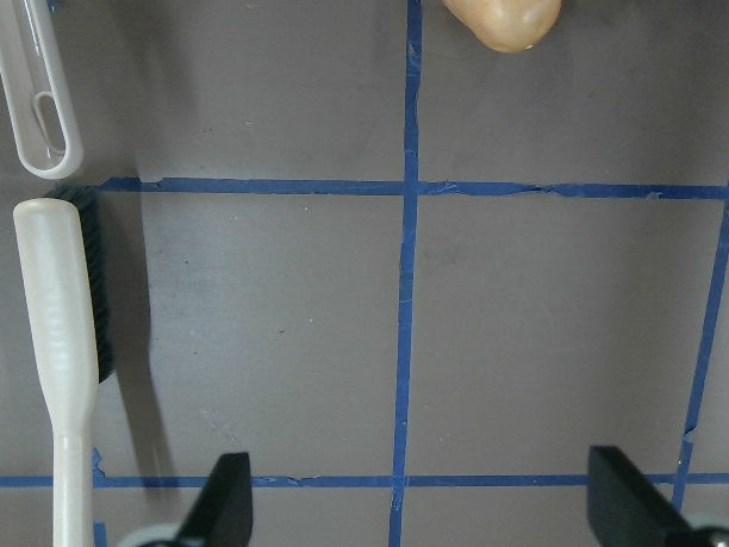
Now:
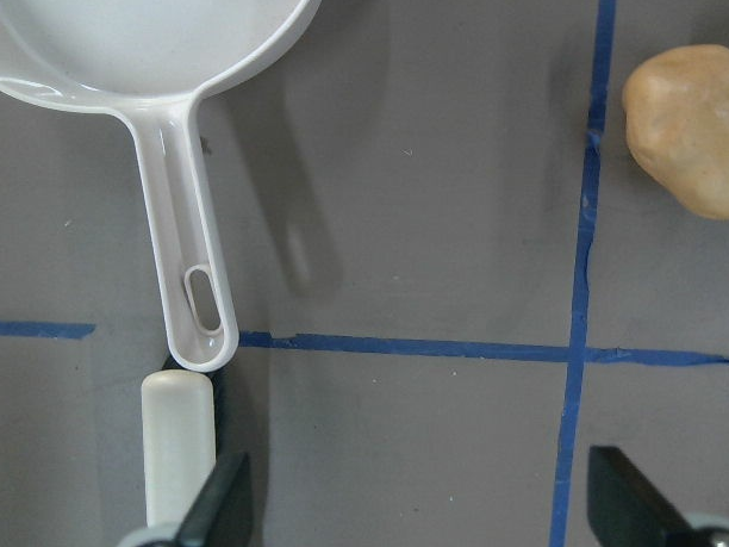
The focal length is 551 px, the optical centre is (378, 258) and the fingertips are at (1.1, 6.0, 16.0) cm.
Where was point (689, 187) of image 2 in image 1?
[477, 20]
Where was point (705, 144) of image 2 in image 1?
out of view
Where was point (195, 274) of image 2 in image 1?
[43, 100]
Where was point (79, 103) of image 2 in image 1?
out of view
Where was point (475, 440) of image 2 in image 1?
[328, 267]
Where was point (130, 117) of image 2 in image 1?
out of view
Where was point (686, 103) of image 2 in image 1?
out of view
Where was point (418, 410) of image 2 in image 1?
[277, 243]
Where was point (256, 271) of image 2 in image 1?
[121, 120]
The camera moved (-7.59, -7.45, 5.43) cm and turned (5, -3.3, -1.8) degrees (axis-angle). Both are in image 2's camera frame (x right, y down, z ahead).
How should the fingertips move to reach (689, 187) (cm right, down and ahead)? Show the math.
Same point in image 1: (477, 20)
Lens distortion: small
With the camera's turn undone = (477, 20) rotated by (-5, 3.3, 1.8) degrees = (513, 76)
Parallax in x = 513 - 689 = -176 px
Pixels from centre = 513 - 378 = 135 px
Depth = (focal length × move right - pixels from centre × move ahead) / parallax = (551 × (-7.59) - 135 × 5.43) / (-176) = (-4182.09 - 733.05) / (-176) = -4915.14 / (-176) = 27.9 cm
Right of the camera = (x - centre x) × depth / focal length = (689 - 378) × 27.9 / 551 = 15.7 cm
Down from the camera = (y - centre y) × depth / focal length = (187 - 258) × 27.9 / 551 = -3.6 cm
Offset = (right, down, depth) - fingertips = (15.7, -3.6, 27.9) - (1.1, 6.0, 16.0) = (14.6, -9.6, 11.9) cm
Is that point where the fingertips would close? no
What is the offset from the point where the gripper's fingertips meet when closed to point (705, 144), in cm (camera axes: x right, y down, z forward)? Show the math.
Same point in image 1: out of view, so can't triangulate
Depth ≈ 27.2 cm
Right of the camera = (x - centre x) × depth / focal length = (705 - 378) × 27.2 / 551 = 16.1 cm
Down from the camera = (y - centre y) × depth / focal length = (144 - 258) × 27.2 / 551 = -5.6 cm
Offset = (right, down, depth) - fingertips = (16.1, -5.6, 27.2) - (1.1, 6.0, 16.0) = (15.0, -11.6, 11.2) cm
Is that point where the fingertips would close? no
